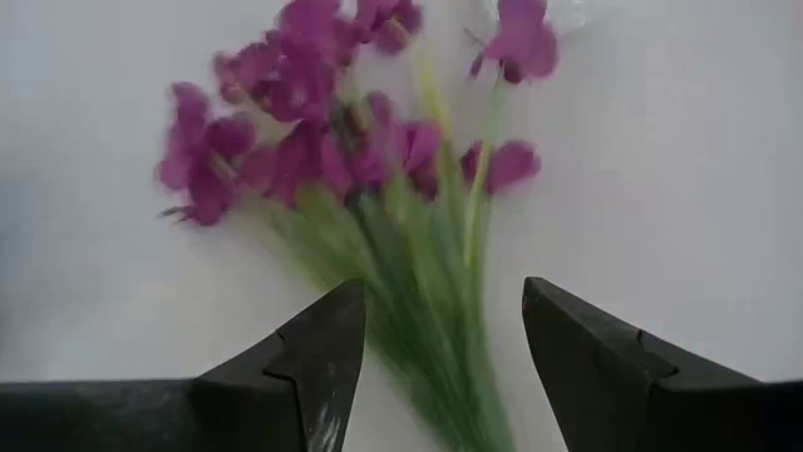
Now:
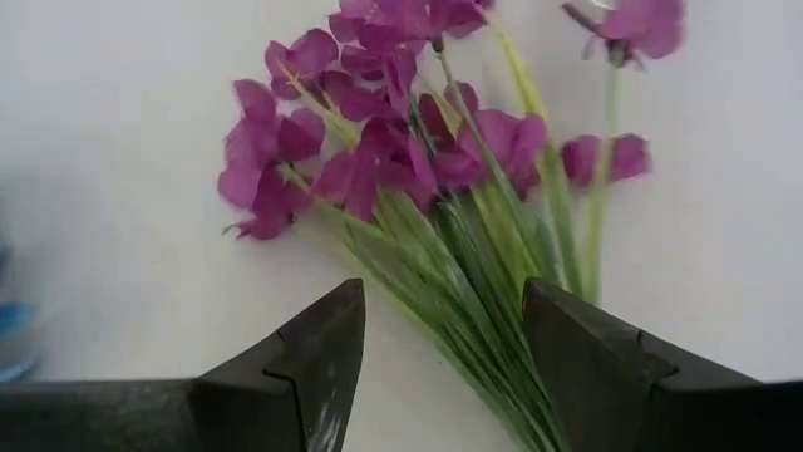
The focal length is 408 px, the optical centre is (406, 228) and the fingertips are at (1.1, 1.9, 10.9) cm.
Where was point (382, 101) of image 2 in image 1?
[303, 109]
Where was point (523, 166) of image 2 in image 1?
[422, 166]
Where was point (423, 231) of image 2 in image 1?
[342, 219]
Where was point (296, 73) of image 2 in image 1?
[239, 80]
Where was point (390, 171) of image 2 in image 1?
[314, 166]
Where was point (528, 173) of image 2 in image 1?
[427, 173]
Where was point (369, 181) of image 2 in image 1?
[294, 173]
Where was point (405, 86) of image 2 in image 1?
[325, 94]
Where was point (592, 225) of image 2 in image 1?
[480, 219]
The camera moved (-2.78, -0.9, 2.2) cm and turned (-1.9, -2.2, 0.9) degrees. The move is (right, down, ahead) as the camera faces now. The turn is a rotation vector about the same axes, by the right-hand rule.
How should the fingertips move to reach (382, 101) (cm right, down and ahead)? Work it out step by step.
Match in image 1: (303, 109)
Lens distortion: small
Corrected for the turn = (303, 109) rotated by (1.9, 2.2, -0.9) degrees = (317, 97)
Shift in x = 317 - 382 = -65 px
Pixels from centre = 317 - 406 = -89 px
Depth = (focal length * move right - pixels from centre * move ahead) / shift = (408 * (-2.78) - (-89) * 2.2) / (-65) = (-1134.24 - (-195.8)) / (-65) = -938.44 / (-65) = 14.4 cm
Right of the camera = (x - centre x) * depth / focal length = (382 - 406) * 14.4 / 408 = -0.8 cm
Down from the camera = (y - centre y) * depth / focal length = (101 - 228) * 14.4 / 408 = -4.5 cm
From the fingertips = (right, down, depth) - fingertips = (-0.8, -4.5, 14.4) - (1.1, 1.9, 10.9) = (-1.9, -6.4, 3.5) cm
Is that point where the fingertips would close? no
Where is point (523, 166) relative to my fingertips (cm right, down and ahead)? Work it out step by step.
Match in image 1: (422, 166)
Lens distortion: small
Corrected for the turn = (422, 166) rotated by (1.9, 2.2, -0.9) degrees = (437, 152)
Shift in x = 437 - 523 = -86 px
Pixels from centre = 437 - 406 = 31 px
Depth = (focal length * move right - pixels from centre * move ahead) / shift = (408 * (-2.78) - 31 * 2.2) / (-86) = (-1134.24 - 68.2) / (-86) = -1202.44 / (-86) = 14.0 cm
Right of the camera = (x - centre x) * depth / focal length = (523 - 406) * 14.0 / 408 = 4.0 cm
Down from the camera = (y - centre y) * depth / focal length = (166 - 228) * 14.0 / 408 = -2.1 cm
From the fingertips = (right, down, depth) - fingertips = (4.0, -2.1, 14.0) - (1.1, 1.9, 10.9) = (2.9, -4.0, 3.1) cm
Is that point where the fingertips would close? no
